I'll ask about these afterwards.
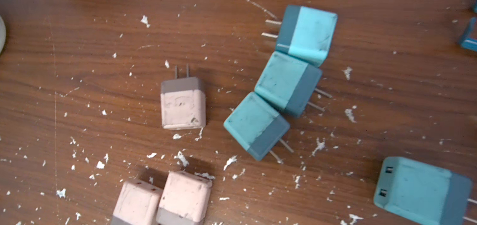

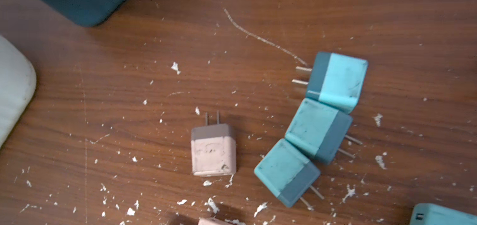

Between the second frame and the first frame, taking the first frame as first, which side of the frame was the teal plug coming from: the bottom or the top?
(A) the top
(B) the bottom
A

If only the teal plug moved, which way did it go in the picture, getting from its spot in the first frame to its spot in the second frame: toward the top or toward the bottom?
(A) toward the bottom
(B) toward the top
A

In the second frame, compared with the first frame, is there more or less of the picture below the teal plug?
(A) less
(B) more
A

